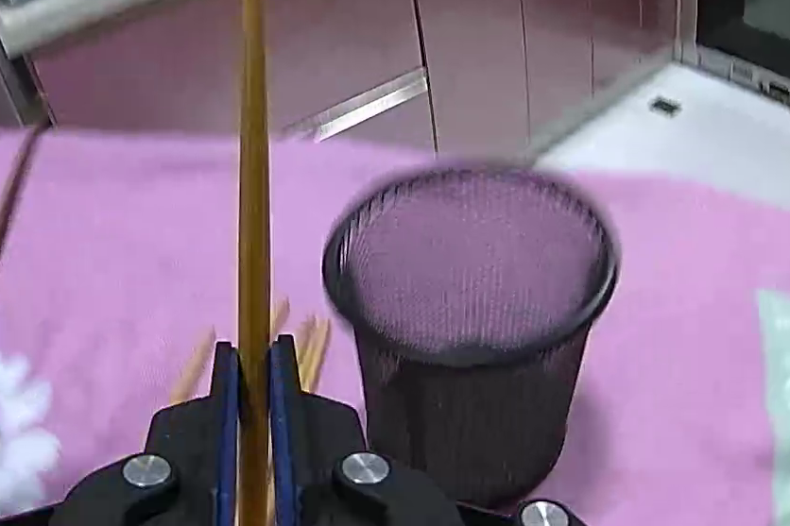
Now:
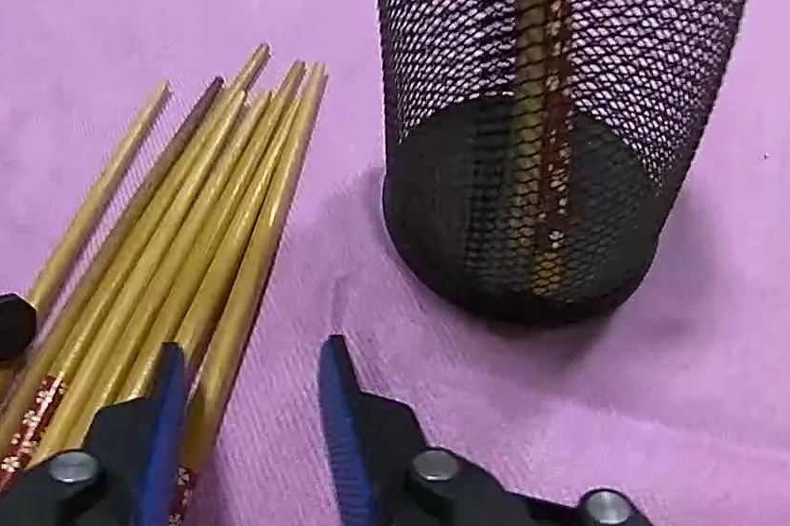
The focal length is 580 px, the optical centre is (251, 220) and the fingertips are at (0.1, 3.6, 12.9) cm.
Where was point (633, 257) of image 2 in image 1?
[539, 453]
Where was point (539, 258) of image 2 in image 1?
[463, 467]
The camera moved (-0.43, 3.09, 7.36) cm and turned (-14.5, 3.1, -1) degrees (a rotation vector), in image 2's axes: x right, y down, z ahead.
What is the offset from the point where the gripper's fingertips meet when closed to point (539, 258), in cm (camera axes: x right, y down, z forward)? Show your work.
Same point in image 1: (463, 467)
Lens distortion: large, but it mostly cancels out here
Corrected for the turn = (463, 467) rotated by (14.5, -3.1, 1) degrees = (412, 308)
Disparity in x = 412 - 539 = -127 px
Pixels from centre = 412 - 251 = 161 px
Depth = (focal length * move right - pixels from centre * move ahead) / disparity = (580 * (-0.43) - 161 * 7.36) / (-127) = (-249.4 - 1184.96) / (-127) = -1434.36 / (-127) = 11.3 cm
Right of the camera ~ 6.2 cm
Down from the camera ~ 0.8 cm
From the fingertips = (right, down, depth) - fingertips = (6.2, 0.8, 11.3) - (0.1, 3.6, 12.9) = (6.1, -2.8, -1.6) cm
Would the fingertips close on that exact spot? no
